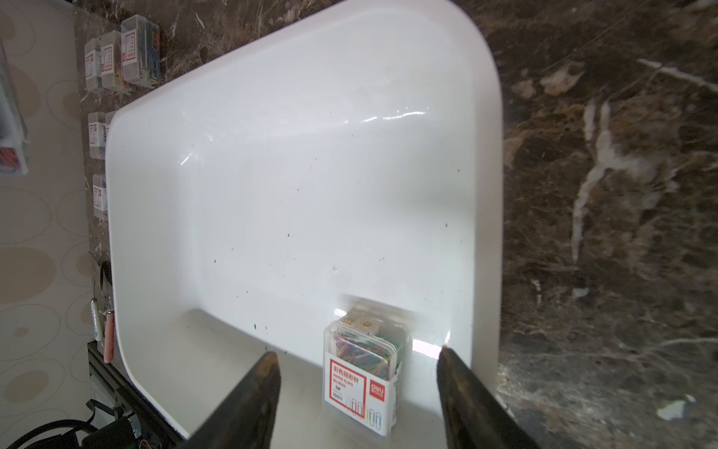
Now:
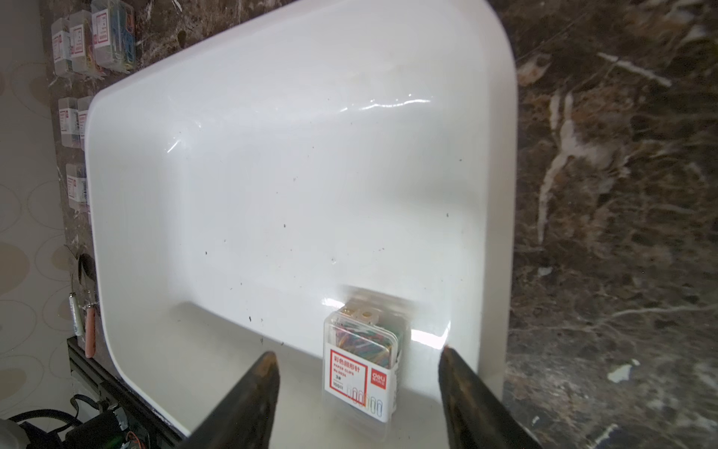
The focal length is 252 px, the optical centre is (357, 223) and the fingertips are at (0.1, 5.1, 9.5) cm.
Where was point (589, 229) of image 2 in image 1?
[631, 247]
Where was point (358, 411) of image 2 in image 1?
[358, 423]
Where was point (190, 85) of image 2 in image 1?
[208, 99]
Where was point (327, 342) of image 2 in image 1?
[327, 351]
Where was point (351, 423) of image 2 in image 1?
[351, 435]
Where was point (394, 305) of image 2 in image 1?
[394, 316]
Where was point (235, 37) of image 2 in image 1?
[253, 51]
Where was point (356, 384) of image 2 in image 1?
[355, 395]
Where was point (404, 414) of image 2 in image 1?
[404, 428]
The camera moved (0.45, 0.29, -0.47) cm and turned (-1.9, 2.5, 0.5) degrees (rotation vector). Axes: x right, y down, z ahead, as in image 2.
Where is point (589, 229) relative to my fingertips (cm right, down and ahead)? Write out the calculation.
Same point in image 1: (631, 247)
Lens distortion: small
With the camera's turn undone = (631, 247) rotated by (1.9, -2.5, -0.5) degrees = (608, 235)
Shift in x = 608 − 589 = 19 px
Pixels from centre = 608 − 357 = 251 px
Depth = (focal length × move right − pixels from centre × move ahead) / shift = (252 × 0.45 − 251 × (-0.47)) / 19 = (113.4 − (-117.97)) / 19 = 231.37 / 19 = 12.2 cm
Right of the camera = (x − centre x) × depth / focal length = (589 − 357) × 12.2 / 252 = 11.2 cm
Down from the camera = (y − centre y) × depth / focal length = (229 − 223) × 12.2 / 252 = 0.3 cm
From the fingertips = (right, down, depth) − fingertips = (11.2, 0.3, 12.2) − (0.1, 5.1, 9.5) = (11.1, -4.8, 2.7) cm
If I closed now, would that point be between the fingertips? no
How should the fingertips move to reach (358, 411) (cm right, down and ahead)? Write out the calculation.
Same point in image 1: (358, 423)
Lens distortion: small
With the camera's turn undone = (358, 423) rotated by (1.9, -2.5, -0.5) degrees = (349, 410)
Shift in x = 349 − 358 = -9 px, too small to triangulate
Depth ≈ 17.3 cm
Right of the camera ≈ 0.1 cm
Down from the camera ≈ 12.1 cm
From the fingertips = (right, down, depth) − fingertips = (0.1, 12.1, 17.3) − (0.1, 5.1, 9.5) = (0.0, 7.0, 7.8) cm
If I closed now, would that point be between the fingertips? no
